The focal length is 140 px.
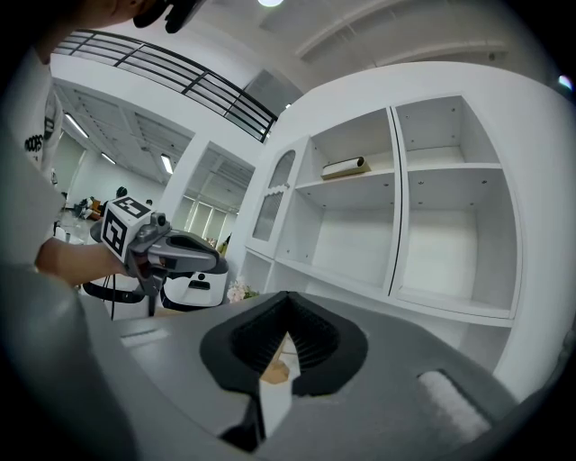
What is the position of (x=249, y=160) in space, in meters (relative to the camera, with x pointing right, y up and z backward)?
(-0.554, 0.973, -1.828)

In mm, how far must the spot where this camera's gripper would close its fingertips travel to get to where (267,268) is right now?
763

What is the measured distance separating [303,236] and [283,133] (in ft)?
5.237

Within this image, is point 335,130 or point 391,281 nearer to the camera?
point 391,281

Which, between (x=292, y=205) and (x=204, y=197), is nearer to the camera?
(x=292, y=205)

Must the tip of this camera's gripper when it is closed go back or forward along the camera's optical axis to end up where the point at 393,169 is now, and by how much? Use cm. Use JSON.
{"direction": "forward", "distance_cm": 18.7}

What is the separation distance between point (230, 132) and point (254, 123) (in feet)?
2.087

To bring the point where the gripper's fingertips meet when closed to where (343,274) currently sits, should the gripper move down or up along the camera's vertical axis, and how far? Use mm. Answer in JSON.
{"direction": "down", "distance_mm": 148}

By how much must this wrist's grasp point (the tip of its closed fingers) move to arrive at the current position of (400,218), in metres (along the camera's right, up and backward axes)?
(0.266, 0.074, -0.152)

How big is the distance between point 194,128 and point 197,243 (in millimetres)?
1971

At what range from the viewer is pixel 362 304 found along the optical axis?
1.499 ft

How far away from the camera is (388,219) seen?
470 millimetres

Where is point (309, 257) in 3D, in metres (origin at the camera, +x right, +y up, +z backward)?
(0.107, -0.153, -0.667)

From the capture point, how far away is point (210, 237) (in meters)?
5.539

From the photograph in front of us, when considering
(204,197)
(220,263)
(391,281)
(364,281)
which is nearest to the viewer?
(391,281)

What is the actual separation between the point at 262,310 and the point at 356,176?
428 mm

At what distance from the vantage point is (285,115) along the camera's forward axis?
1886 millimetres

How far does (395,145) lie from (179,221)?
247.89 inches

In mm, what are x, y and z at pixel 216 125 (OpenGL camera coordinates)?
(-964, 1378, -1461)

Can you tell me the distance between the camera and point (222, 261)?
43.02 inches

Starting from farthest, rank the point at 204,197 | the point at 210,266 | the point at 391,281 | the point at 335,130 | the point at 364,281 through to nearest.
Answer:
the point at 204,197, the point at 335,130, the point at 364,281, the point at 391,281, the point at 210,266

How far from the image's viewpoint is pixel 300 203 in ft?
1.975

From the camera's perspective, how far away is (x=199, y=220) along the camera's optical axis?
518.1 cm

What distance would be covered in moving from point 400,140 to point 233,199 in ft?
15.044

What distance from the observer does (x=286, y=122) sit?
1.709 metres

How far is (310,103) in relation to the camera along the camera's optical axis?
1371 millimetres

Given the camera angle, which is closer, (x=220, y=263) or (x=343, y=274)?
(x=343, y=274)
